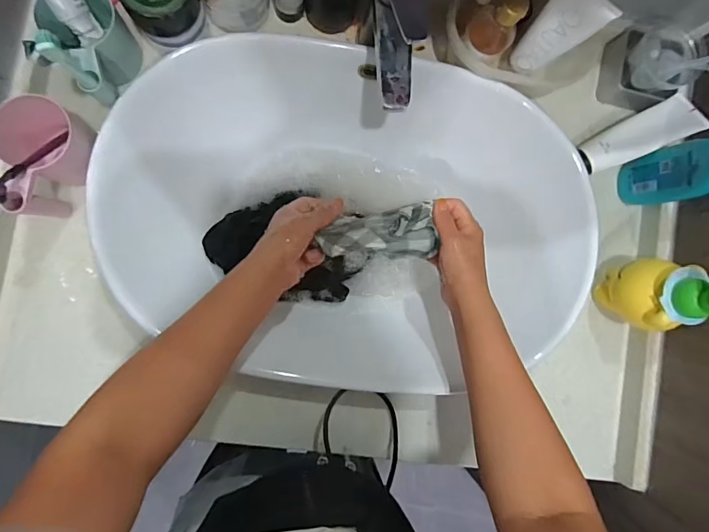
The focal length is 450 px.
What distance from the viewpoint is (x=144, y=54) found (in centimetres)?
52.2

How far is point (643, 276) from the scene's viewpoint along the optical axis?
524 millimetres

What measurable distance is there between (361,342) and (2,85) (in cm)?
49.3

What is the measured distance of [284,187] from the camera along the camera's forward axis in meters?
0.613

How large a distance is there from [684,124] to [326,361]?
0.532 meters

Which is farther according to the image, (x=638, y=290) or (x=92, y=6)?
(x=638, y=290)

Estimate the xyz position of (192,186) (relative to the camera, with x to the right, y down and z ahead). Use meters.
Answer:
(-0.201, -0.100, 0.549)

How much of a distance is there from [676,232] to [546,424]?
1.115 ft

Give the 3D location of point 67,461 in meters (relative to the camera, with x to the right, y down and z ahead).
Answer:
(-0.182, 0.123, 0.293)

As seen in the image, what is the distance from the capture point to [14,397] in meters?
0.511

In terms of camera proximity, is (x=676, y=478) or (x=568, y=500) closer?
(x=568, y=500)

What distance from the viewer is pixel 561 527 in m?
0.357

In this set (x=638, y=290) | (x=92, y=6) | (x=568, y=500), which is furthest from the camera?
(x=638, y=290)

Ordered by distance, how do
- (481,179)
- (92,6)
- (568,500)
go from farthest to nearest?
(481,179) → (92,6) → (568,500)

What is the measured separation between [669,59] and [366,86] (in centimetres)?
40.0

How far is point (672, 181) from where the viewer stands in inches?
20.93

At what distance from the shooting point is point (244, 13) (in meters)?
0.492

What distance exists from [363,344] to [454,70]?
0.372 meters

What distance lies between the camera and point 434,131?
0.605m

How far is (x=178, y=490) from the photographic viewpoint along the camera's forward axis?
0.915 metres

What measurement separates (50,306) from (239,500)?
30.6 centimetres

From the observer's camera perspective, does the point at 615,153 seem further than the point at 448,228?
Yes

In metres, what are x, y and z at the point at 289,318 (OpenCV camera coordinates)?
(-0.081, 0.064, 0.569)
